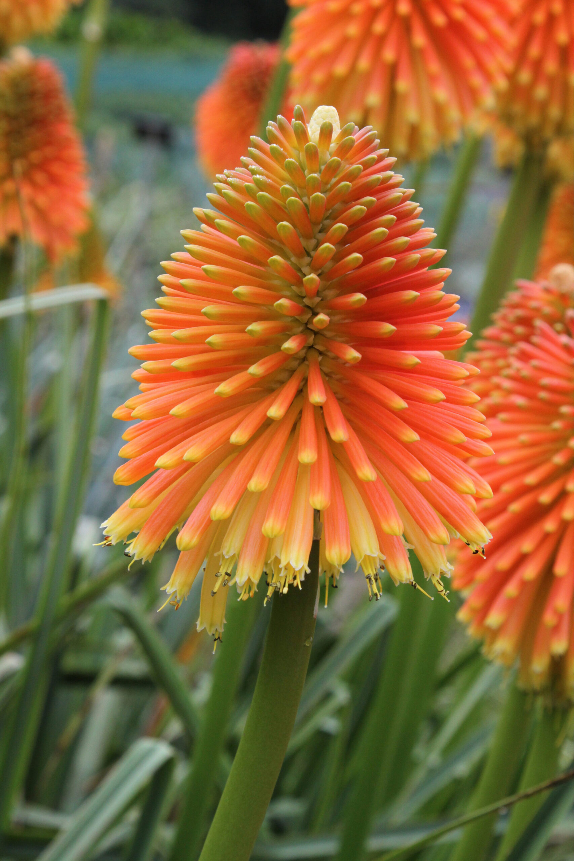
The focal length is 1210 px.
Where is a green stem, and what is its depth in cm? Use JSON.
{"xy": [508, 240], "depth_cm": 56.0}
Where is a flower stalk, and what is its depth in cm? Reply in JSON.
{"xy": [459, 188], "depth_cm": 62.4}
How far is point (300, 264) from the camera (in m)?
0.342
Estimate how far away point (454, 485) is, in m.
0.333
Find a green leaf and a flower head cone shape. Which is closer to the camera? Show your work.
Green leaf: pixel (157, 659), depth ≈ 49.8 cm
Flower head cone shape: pixel (301, 379), depth ≈ 34.4 cm
Comparison: 34.4 < 49.8
Closer: flower head cone shape
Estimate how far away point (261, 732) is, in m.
0.323
